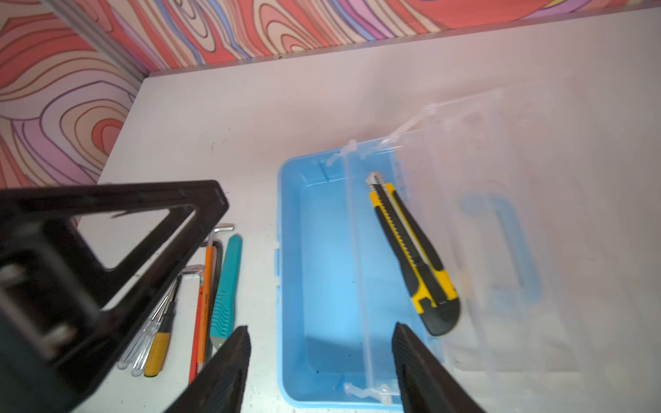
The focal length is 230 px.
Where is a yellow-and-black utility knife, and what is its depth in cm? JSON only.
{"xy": [432, 293], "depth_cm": 20.8}
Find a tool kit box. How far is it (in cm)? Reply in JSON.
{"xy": [547, 346], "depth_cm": 24.5}
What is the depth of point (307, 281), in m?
0.334
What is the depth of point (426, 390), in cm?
6.7
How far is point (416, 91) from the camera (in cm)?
38.9
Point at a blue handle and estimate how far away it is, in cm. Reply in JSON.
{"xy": [223, 306], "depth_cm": 34.4}
